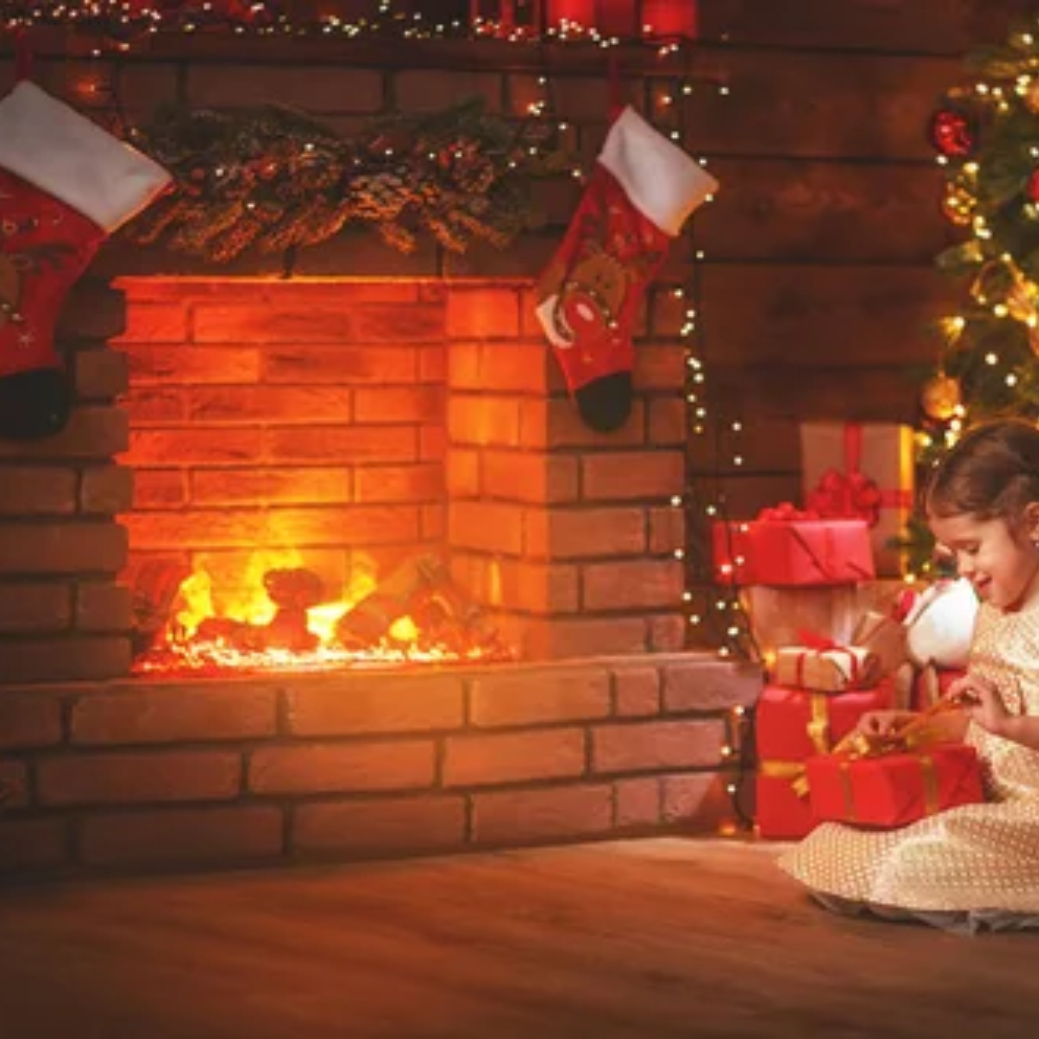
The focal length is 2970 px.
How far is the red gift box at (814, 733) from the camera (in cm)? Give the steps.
Endpoints: (798, 689), (798, 839)
Real span ≈ 30.6 cm
Span in the image = 839 - 689 = 150 px
Depth = focal length · real span / span in the image = 2970 · 30.6 / 150 = 605.9 cm
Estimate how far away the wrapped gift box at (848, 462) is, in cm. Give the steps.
Endpoints: (881, 421), (882, 577)
Real span ≈ 34.4 cm
Span in the image = √((882 - 881)² + (577 - 421)²) = 156 px
Depth = focal length · real span / span in the image = 2970 · 34.4 / 156 = 654.9 cm
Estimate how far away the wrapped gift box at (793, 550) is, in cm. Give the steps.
Endpoints: (712, 545), (873, 546)
Real span ≈ 34.0 cm
Span in the image = √((873 - 712)² + (546 - 545)²) = 161 px
Depth = focal length · real span / span in the image = 2970 · 34.0 / 161 = 627.2 cm
